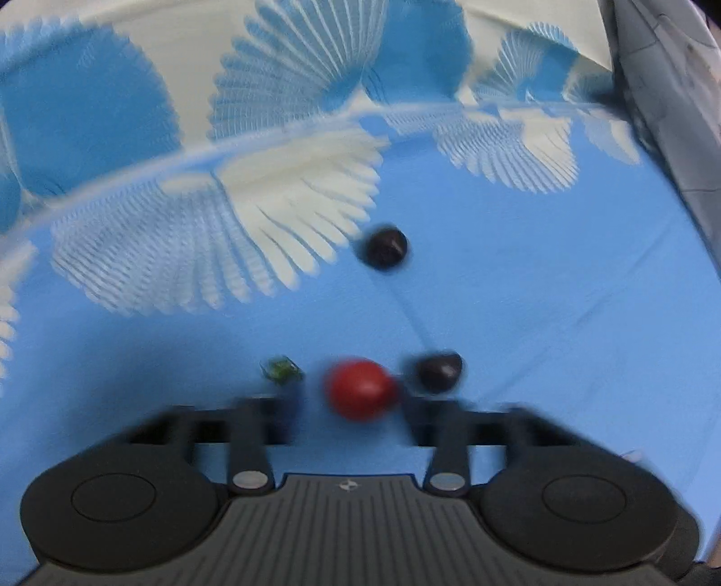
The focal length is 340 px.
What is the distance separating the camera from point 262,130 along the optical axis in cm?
23.9

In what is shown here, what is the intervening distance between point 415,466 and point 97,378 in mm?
181

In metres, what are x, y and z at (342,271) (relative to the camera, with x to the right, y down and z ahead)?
(-0.005, -0.018, 0.197)

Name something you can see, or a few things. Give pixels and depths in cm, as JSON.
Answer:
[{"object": "blue cloth", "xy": [518, 293], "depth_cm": 21.0}, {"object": "red fruit", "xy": [361, 390], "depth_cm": 13.7}]

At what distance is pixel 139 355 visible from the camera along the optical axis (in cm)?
15.6

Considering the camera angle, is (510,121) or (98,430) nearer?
(98,430)

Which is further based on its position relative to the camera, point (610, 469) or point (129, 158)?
point (129, 158)

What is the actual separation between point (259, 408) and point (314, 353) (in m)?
0.078

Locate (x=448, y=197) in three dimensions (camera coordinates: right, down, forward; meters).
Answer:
(0.074, -0.079, 0.239)

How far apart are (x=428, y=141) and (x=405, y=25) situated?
114 mm

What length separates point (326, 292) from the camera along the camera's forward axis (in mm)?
190

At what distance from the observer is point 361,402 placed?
0.137 m

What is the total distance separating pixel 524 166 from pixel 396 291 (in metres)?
0.210

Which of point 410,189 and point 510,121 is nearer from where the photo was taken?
point 410,189

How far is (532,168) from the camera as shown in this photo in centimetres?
28.1

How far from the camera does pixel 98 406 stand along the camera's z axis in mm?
139

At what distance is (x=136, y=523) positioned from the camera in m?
0.040

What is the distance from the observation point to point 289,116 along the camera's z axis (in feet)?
0.792
